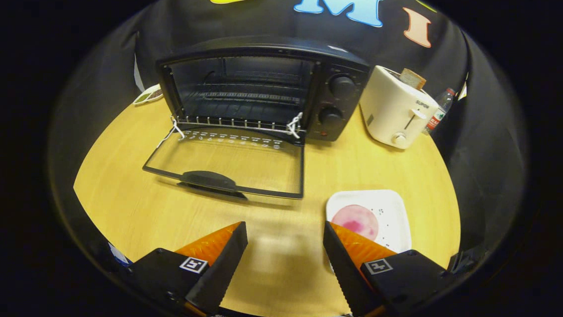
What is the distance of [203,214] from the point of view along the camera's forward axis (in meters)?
0.203

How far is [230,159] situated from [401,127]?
358 millimetres

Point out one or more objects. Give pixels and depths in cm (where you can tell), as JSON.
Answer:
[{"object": "wooden table", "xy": [276, 217], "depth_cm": 21.2}, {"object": "food", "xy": [357, 220], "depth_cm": 20.6}, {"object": "wire rack", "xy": [246, 97]}, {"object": "white toaster", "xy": [398, 109], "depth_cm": 24.6}, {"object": "white plate", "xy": [381, 211], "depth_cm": 21.8}, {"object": "black toaster oven", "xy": [266, 89]}]

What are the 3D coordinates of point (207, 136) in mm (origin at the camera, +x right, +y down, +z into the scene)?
(-151, -52, 298)

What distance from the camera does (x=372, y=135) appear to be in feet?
1.095

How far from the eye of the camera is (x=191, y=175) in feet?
0.664

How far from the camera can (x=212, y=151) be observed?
0.276m

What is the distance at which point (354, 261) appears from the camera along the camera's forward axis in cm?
7.1

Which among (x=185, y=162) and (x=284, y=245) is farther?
(x=185, y=162)

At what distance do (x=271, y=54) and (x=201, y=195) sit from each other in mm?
253

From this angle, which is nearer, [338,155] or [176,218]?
[176,218]

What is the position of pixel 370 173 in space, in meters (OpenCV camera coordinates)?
(0.169, 0.034, 0.269)

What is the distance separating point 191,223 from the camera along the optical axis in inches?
7.51

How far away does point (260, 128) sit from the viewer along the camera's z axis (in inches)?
10.99

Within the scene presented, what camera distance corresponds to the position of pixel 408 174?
0.275m

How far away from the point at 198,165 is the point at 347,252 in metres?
0.256

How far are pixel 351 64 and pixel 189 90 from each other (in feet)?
0.995

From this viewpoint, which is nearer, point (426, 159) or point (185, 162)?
point (185, 162)
